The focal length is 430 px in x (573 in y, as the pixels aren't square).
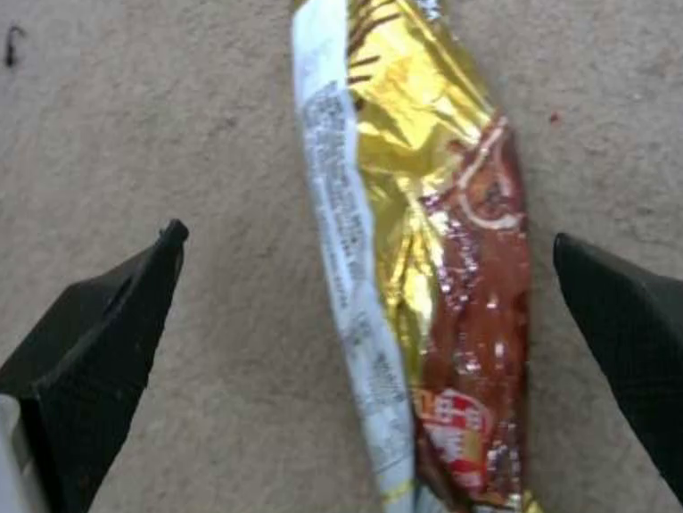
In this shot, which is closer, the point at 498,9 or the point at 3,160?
the point at 498,9

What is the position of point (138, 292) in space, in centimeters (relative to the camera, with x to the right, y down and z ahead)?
(-4.5, 0.6, 9.6)

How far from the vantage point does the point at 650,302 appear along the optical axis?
3.42 inches

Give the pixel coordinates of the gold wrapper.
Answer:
(427, 244)

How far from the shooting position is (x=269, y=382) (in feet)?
0.464

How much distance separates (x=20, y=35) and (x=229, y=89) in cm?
12.0

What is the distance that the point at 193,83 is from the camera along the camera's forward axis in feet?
0.583

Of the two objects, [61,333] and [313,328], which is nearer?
[61,333]

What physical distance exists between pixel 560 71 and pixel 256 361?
12.3cm

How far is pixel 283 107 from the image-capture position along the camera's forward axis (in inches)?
6.49

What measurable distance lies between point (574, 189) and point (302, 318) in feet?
0.295

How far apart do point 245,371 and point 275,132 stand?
0.216 ft

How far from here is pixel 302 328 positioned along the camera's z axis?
14.3 cm

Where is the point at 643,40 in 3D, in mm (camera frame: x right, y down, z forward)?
(97, -52, 141)

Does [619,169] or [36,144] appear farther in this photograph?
[36,144]

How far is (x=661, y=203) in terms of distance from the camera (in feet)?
0.420

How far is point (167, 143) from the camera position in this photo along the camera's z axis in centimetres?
17.4

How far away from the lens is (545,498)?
0.118 m
